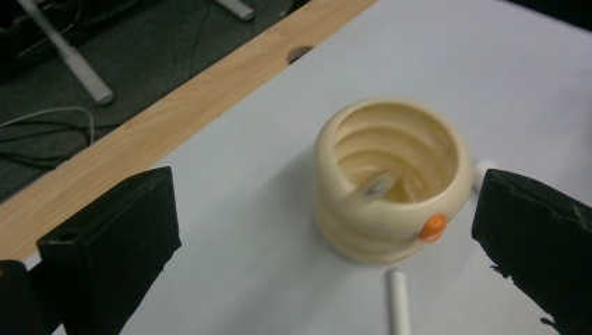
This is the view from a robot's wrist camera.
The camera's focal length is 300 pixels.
the cream ringed pen holder real width ... 3.7 inches
camera-to-cream ringed pen holder distance ... 10.3 inches
